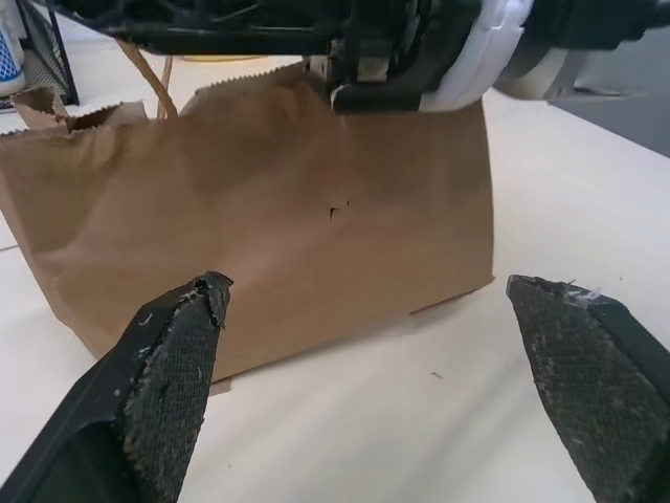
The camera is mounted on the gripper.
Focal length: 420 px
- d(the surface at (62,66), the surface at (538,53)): 52.2 cm.
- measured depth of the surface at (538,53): 11.1 cm.
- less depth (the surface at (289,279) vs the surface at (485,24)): The surface at (485,24).
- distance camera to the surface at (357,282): 20.7 cm.
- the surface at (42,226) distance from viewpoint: 15.3 cm.
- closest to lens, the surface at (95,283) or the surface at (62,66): The surface at (95,283).
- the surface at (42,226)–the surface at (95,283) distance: 2.9 cm.
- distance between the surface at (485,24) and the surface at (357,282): 13.1 cm.
